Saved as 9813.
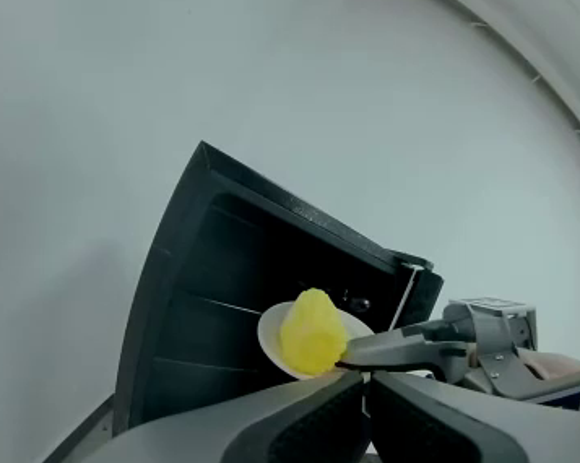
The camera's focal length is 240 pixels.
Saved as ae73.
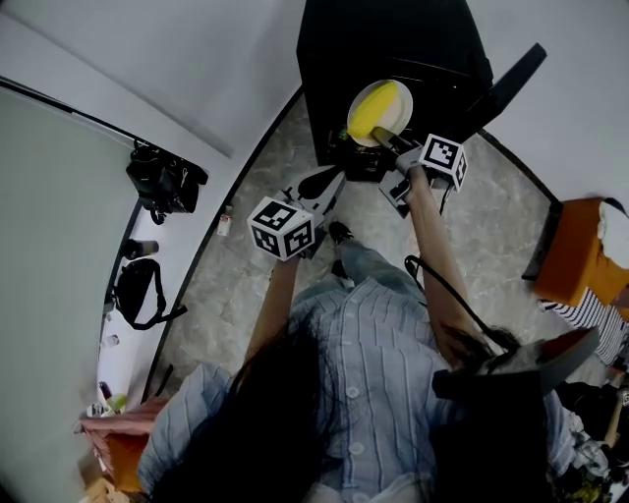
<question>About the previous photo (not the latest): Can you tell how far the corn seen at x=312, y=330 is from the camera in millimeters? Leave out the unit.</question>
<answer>190</answer>
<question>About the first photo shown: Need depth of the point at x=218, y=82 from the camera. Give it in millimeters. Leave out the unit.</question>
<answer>954</answer>
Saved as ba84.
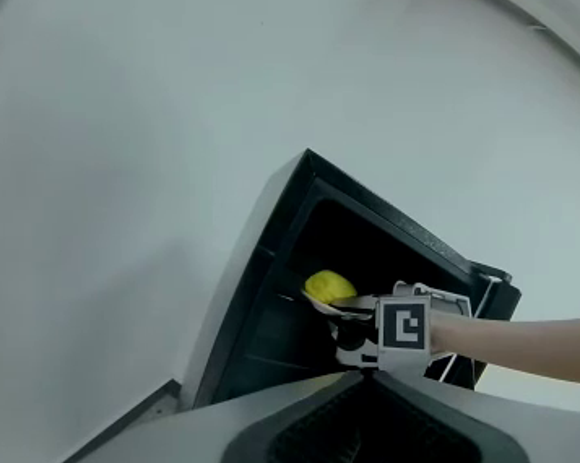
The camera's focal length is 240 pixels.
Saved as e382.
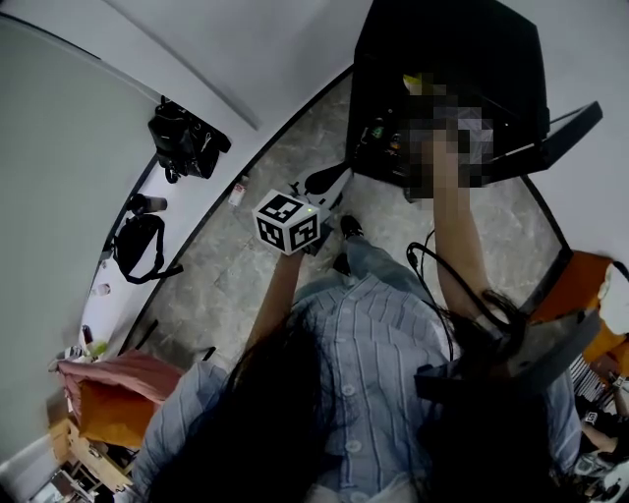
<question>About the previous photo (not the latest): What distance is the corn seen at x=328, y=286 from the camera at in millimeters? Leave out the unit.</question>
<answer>369</answer>
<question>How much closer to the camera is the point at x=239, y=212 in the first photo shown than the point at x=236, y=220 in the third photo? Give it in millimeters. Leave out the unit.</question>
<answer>593</answer>
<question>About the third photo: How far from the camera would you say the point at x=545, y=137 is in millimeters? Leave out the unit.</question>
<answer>811</answer>
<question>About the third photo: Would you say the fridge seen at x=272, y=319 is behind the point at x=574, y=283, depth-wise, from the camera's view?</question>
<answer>No</answer>
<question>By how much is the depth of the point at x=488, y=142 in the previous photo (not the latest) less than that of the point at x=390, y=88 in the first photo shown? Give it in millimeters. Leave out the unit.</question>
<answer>180</answer>
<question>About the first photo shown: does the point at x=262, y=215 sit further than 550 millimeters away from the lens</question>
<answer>No</answer>
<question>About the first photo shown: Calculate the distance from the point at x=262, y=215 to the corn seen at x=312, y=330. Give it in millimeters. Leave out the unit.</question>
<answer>160</answer>
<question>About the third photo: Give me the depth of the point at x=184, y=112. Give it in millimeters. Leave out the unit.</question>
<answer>832</answer>
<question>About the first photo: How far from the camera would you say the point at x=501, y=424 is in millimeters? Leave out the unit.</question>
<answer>40</answer>
